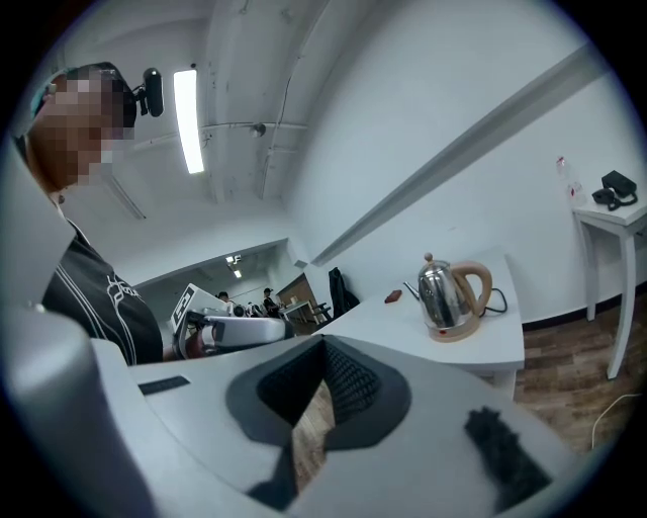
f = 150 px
> depth of pixel (224, 266)
(Unit: m)
4.94 m
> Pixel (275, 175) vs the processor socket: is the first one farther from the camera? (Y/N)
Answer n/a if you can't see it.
n/a
> Can you tell how far pixel (204, 278) is from the camera, in m?
4.69 m
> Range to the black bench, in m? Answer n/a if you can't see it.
n/a
> Compare pixel (243, 293) with the kettle: which one is closer to the camera? Answer n/a if you can't see it.
The kettle
